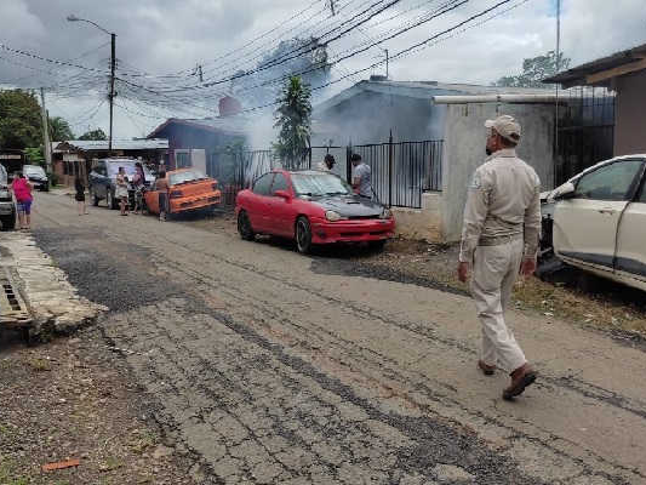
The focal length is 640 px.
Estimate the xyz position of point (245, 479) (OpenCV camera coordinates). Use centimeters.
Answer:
(-41, 125, 339)

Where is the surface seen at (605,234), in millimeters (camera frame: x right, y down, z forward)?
(3058, -85, 6915)

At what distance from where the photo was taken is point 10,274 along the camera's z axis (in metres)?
8.61

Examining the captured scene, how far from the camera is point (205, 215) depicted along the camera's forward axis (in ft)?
64.7

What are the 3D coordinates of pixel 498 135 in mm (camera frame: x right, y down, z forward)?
(1216, -742, 4424)

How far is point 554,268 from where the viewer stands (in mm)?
8111

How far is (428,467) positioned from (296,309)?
3.73 meters

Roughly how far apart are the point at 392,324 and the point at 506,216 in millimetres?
2318

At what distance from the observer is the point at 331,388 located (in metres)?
4.63

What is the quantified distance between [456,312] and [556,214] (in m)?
1.97

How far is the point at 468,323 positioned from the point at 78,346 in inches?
148

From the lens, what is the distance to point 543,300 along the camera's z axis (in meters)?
7.50

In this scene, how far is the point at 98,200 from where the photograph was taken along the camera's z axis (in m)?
25.8

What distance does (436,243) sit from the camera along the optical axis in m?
12.0

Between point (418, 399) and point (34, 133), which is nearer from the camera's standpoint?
point (418, 399)

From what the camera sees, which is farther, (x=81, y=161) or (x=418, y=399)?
(x=81, y=161)

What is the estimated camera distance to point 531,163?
40.7 ft

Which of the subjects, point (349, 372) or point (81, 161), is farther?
point (81, 161)

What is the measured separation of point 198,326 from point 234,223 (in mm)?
10937

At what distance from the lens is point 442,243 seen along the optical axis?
11950mm

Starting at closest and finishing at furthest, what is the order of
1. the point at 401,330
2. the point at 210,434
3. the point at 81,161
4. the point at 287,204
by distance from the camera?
the point at 210,434, the point at 401,330, the point at 287,204, the point at 81,161

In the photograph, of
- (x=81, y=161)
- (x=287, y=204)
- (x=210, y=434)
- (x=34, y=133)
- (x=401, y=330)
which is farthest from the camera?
(x=34, y=133)

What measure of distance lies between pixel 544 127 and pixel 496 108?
1177 mm
